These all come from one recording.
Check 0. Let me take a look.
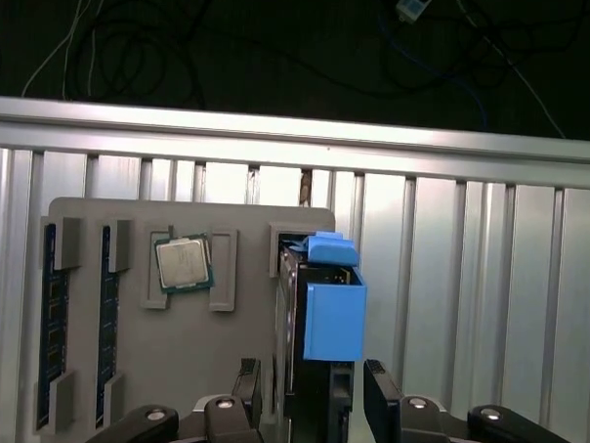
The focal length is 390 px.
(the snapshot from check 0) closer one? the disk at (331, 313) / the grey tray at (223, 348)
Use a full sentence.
From the camera's viewpoint, the closer of the disk at (331, 313) and the grey tray at (223, 348) is the disk.
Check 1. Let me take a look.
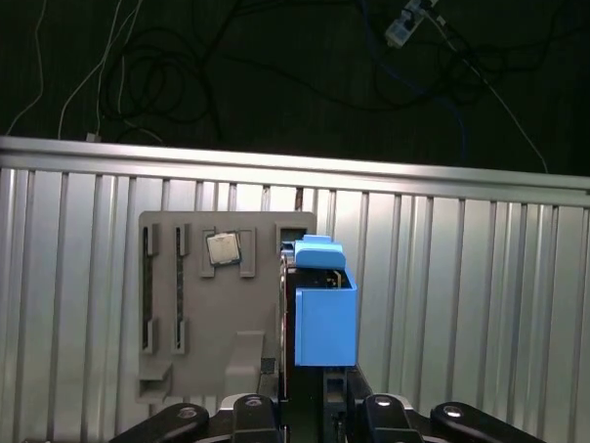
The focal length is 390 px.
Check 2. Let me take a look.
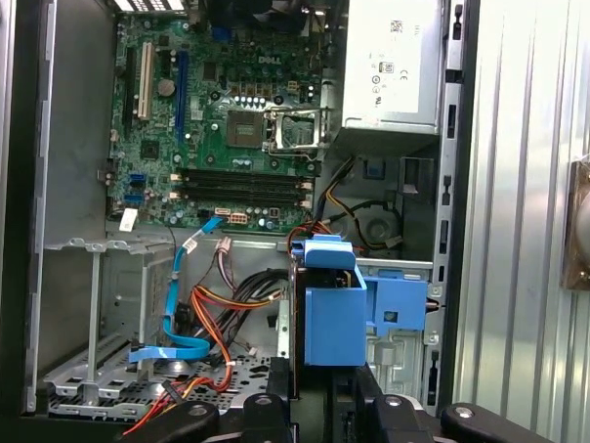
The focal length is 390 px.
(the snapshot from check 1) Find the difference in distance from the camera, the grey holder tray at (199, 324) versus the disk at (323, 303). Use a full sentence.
Subtracting the depth of the disk at (323, 303) from that of the grey holder tray at (199, 324) gives 323 mm.
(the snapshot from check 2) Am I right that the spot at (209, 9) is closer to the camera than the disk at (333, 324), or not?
No.
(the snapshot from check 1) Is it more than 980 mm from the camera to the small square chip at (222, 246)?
No.
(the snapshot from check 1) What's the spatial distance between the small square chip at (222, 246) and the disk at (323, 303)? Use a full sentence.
The small square chip at (222, 246) and the disk at (323, 303) sit about 325 mm from each other.
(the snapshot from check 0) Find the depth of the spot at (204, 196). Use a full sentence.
Looking through the camera, the spot at (204, 196) is about 287 mm away.
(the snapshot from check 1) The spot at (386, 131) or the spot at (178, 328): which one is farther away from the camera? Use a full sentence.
Of the two, the spot at (386, 131) and the spot at (178, 328), the farther is the spot at (386, 131).
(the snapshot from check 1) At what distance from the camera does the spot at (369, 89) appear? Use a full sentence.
The distance from the camera to the spot at (369, 89) is 1312 mm.
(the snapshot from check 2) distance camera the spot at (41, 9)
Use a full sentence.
The distance from the camera to the spot at (41, 9) comes out to 295 mm.
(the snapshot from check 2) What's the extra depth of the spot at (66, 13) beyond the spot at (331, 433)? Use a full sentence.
The additional distance from the camera to the spot at (66, 13), beyond the spot at (331, 433), is 232 mm.
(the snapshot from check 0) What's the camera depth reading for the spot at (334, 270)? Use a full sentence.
Looking through the camera, the spot at (334, 270) is about 134 mm away.
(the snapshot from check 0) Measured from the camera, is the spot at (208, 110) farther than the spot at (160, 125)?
Yes.
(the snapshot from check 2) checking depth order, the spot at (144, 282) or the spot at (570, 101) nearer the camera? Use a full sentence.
Of the spot at (570, 101) and the spot at (144, 282), the one nearer the lens is the spot at (144, 282).
